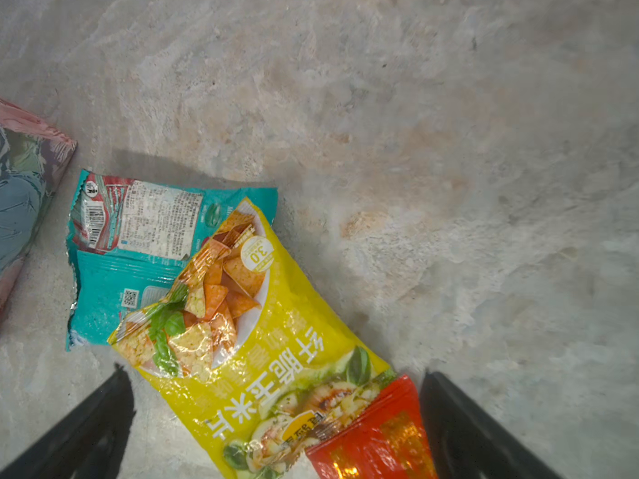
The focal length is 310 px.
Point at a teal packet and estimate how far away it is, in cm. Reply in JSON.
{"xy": [139, 225], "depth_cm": 23.0}
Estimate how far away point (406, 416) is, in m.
0.196
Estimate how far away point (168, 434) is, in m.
0.239
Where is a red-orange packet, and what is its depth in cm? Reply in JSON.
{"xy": [378, 454], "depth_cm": 19.5}
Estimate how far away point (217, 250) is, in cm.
19.4
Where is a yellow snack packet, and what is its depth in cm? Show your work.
Position in the image: (263, 372)
Endpoints: (181, 273), (323, 440)
Span in pixels = √((323 − 181)² + (440 − 273)²) = 219 px
Physical span ≈ 13.7 cm
Distance = focal length × physical span / span in pixels = 310 × 13.7 / 219 = 19.4 cm
